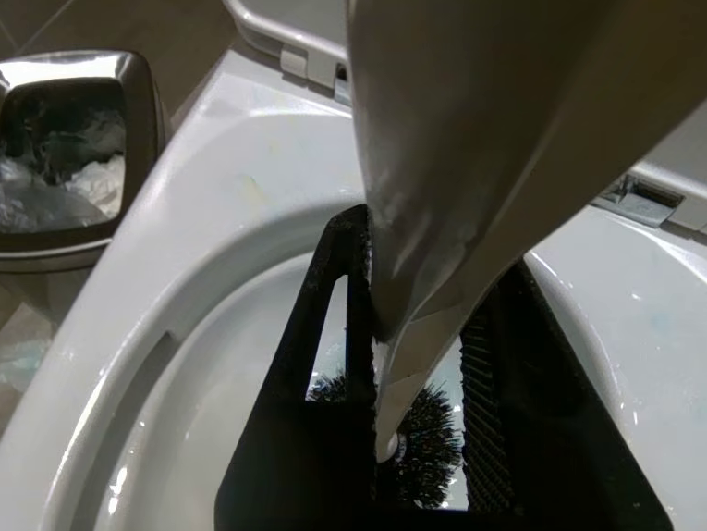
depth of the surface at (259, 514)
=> 0.068 m
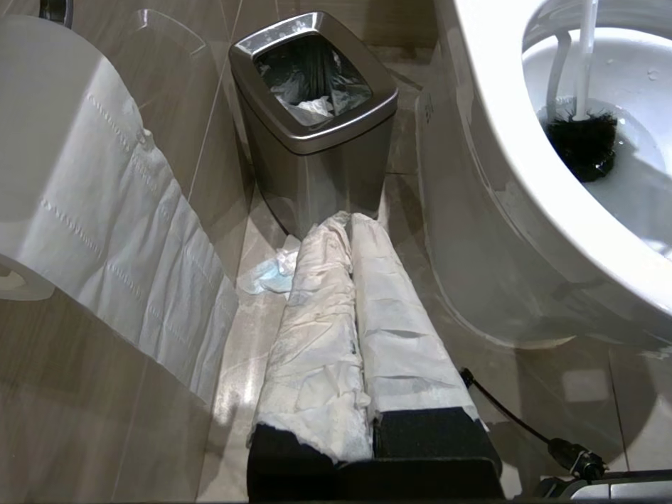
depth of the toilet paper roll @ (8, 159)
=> 0.160 m
